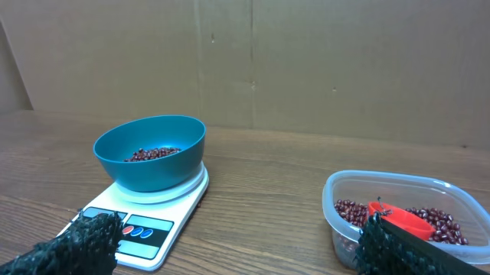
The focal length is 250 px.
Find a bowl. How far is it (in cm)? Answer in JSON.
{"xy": [162, 131], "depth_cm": 46.5}
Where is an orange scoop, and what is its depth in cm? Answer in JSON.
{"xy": [400, 218], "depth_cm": 28.6}
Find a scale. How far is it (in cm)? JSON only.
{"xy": [155, 213], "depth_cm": 34.2}
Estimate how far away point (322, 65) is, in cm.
55.1
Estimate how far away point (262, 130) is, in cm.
64.6
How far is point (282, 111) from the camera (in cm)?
61.9
